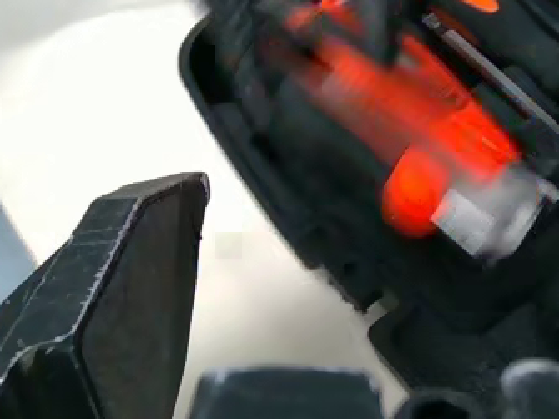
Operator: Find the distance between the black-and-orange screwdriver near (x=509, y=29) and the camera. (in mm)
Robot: about 236 millimetres
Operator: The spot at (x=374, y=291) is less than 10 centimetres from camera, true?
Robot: no
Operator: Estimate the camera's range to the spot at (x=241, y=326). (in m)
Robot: about 0.214 metres
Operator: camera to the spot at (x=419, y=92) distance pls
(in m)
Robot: about 0.212 metres
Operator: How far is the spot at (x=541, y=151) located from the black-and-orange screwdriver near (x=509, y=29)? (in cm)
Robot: about 5.4 centimetres
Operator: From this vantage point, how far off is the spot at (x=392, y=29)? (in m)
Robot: about 0.221 metres
